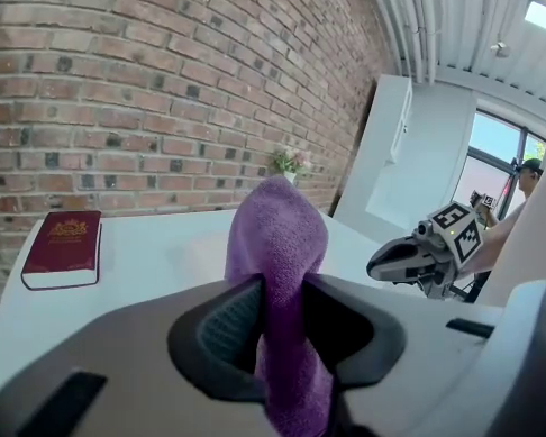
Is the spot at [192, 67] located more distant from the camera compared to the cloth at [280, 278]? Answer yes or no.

yes

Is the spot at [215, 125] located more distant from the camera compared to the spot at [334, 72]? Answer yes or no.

no

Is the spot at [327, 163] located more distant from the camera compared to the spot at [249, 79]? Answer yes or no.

yes

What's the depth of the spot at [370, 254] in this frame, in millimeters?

approximately 678 mm

